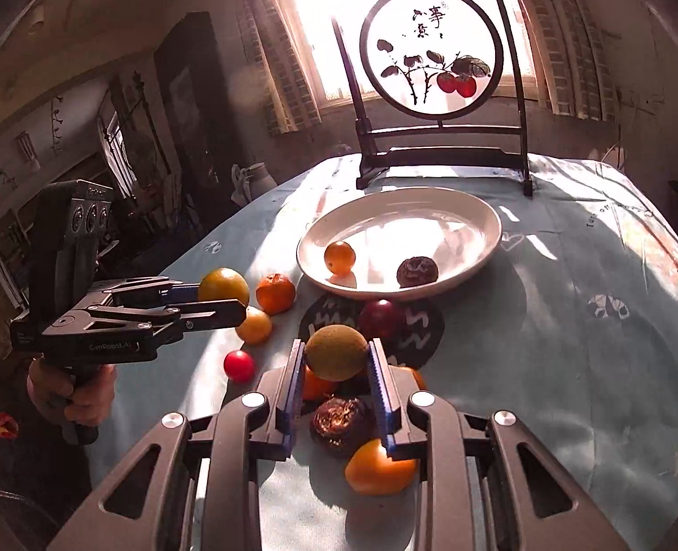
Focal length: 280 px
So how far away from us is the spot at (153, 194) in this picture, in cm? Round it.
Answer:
about 219 centimetres
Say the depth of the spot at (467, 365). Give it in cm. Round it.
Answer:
about 19 centimetres
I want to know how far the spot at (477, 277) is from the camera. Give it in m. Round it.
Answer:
about 0.27 metres
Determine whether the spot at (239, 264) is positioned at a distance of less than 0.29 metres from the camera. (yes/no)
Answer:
no
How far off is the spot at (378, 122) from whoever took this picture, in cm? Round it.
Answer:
about 109 centimetres
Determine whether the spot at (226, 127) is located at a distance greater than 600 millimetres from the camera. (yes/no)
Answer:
yes
